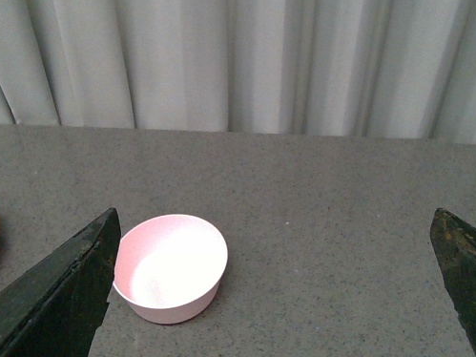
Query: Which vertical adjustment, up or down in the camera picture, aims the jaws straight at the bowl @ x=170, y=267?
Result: down
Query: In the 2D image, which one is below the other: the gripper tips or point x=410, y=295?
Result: point x=410, y=295
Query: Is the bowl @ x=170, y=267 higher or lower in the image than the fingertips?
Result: lower
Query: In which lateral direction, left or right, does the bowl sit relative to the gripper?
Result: left
